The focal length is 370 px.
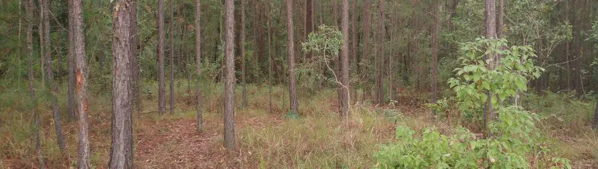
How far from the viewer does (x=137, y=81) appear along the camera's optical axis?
1252 centimetres

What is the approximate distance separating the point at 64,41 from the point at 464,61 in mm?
10186

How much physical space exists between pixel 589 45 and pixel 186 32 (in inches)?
1050

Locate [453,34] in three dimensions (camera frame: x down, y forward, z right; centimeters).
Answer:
(-224, 1647, 688)

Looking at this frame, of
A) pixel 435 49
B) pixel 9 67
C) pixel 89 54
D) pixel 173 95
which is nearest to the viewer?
pixel 9 67

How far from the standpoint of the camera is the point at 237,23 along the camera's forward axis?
21.1 metres

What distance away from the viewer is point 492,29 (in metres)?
8.82

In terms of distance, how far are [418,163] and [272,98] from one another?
1262 cm

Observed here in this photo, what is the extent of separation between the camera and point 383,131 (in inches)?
320

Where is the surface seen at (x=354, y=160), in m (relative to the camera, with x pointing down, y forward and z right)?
(1.41, 6.88, 1.02)

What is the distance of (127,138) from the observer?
19.3ft

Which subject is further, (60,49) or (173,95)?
(173,95)

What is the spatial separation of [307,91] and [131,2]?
1138 cm

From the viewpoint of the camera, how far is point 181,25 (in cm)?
1831

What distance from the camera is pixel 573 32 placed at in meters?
23.0

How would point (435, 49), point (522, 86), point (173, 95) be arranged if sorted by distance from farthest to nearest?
point (435, 49) > point (173, 95) > point (522, 86)

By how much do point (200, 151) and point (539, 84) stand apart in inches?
1042

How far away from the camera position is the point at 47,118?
33.1 ft

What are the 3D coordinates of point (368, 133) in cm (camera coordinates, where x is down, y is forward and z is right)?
(104, 783, 146)

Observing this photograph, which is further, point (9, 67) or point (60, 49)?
point (60, 49)

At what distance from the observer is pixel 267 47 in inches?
987

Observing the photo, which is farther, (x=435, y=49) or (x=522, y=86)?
(x=435, y=49)

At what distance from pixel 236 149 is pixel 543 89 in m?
21.9
